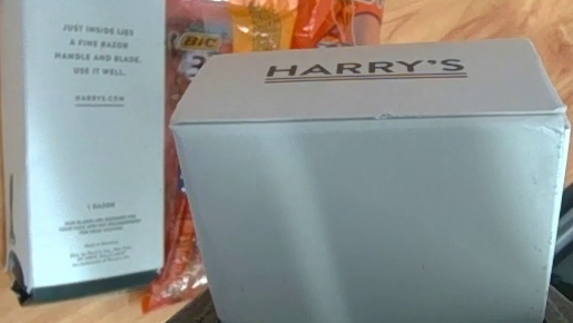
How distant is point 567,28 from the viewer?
55.0cm

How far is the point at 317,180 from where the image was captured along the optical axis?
100 mm

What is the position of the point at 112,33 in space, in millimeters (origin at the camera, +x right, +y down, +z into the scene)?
(-66, -49, 296)

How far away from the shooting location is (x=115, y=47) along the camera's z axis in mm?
298

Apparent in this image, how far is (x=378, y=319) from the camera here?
11.1 cm

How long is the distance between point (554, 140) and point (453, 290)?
0.028 m

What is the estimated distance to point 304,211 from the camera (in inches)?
4.04

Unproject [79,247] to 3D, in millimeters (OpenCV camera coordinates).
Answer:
(-80, 34, 298)

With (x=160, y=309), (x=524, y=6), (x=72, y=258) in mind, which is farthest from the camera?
(x=524, y=6)

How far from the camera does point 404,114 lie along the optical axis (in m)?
0.095

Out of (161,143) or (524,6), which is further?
(524,6)

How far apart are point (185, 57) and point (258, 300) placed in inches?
9.35

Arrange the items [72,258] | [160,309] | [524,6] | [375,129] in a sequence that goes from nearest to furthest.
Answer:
[375,129] < [72,258] < [160,309] < [524,6]

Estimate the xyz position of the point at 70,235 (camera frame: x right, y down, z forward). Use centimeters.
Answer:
(-8.3, 2.9, 29.5)

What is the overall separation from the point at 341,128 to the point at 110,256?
0.228 metres

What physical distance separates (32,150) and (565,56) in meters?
0.422

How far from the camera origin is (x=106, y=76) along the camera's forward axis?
297 mm

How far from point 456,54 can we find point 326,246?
0.037 metres

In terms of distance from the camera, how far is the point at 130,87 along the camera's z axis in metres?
0.303

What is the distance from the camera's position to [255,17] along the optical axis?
35.4 cm

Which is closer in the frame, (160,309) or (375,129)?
(375,129)

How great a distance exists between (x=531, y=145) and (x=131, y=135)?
0.757ft

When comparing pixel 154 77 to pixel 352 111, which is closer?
pixel 352 111
